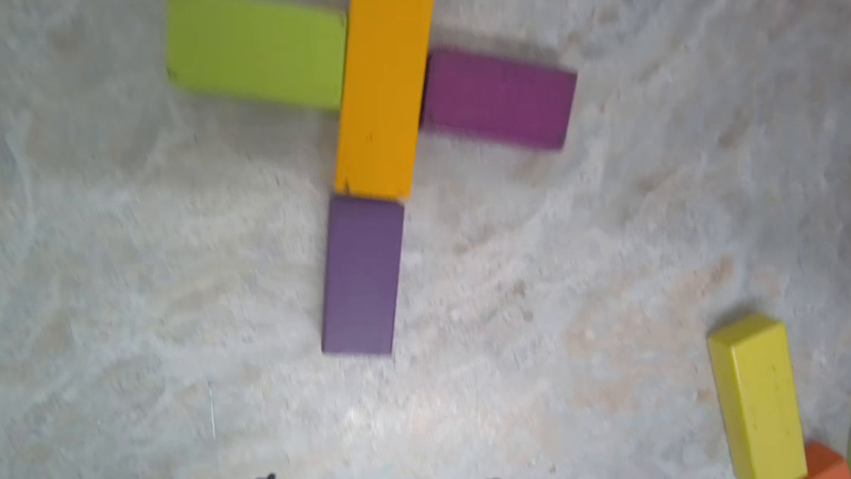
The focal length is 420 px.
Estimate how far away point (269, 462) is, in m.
0.190
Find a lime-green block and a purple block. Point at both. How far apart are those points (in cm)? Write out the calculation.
Lime-green block: at (245, 47), depth ≈ 14.3 cm
Purple block: at (491, 99), depth ≈ 15.8 cm
Difference in the image plane ≈ 8.9 cm
Depth difference = 15.8 - 14.3 = 1.5 cm
Distance = sqrt(difference in the image plane^2 + depth difference^2) = sqrt(8.9^2 + 1.5^2) = 9.0 cm
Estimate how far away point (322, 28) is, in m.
0.145
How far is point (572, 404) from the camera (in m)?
0.206
